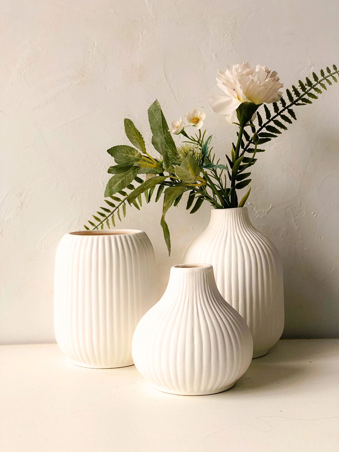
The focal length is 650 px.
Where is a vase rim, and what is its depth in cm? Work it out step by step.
Location: (107, 233)
Edges: (69, 233), (142, 231)
Apparent span = √((142 − 69)² + (233 − 231)²) = 73 px
Real span ≈ 8.0 cm
Depth = focal length × real span ÷ apparent span = 650 × 8.0 ÷ 73 = 71.2 cm
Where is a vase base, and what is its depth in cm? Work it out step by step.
Location: (192, 393)
Edges: (154, 388), (235, 383)
Apparent span = √((235 − 154)² + (388 − 383)²) = 81 px
Real span ≈ 7.4 cm
Depth = focal length × real span ÷ apparent span = 650 × 7.4 ÷ 81 = 59.4 cm
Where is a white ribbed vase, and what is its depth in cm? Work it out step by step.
Location: (244, 272)
Edges: (214, 210), (275, 342)
Apparent span = √((275 − 214)² + (342 − 210)²) = 145 px
Real span ≈ 15.1 cm
Depth = focal length × real span ÷ apparent span = 650 × 15.1 ÷ 145 = 67.7 cm
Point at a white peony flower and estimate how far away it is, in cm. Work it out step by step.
Location: (244, 88)
Edges: (209, 101), (278, 77)
Apparent span = √((278 − 209)² + (101 − 77)²) = 73 px
Real span ≈ 7.2 cm
Depth = focal length × real span ÷ apparent span = 650 × 7.2 ÷ 73 = 64.1 cm
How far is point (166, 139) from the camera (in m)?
0.666
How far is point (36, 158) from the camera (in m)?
0.746
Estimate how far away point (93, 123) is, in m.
0.745
